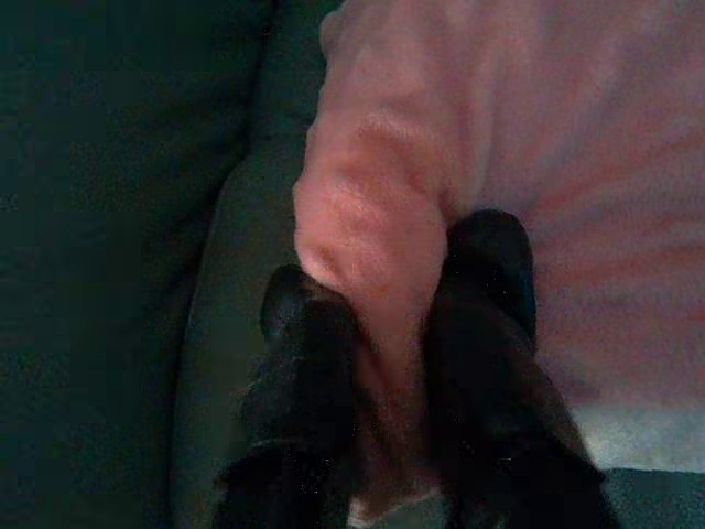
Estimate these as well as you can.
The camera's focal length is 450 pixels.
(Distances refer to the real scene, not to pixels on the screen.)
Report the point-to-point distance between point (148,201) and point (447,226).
About 13.0 cm apart.

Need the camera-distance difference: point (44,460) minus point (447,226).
That's about 3.9 cm.

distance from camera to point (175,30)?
Approximately 19.5 cm.

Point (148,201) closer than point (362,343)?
no

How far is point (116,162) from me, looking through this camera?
Its depth is about 16.3 cm.

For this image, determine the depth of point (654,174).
It's 9.2 cm away.

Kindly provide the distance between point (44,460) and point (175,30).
My estimate is 17.4 cm.

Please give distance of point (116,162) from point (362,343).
It comes to 13.5 cm.

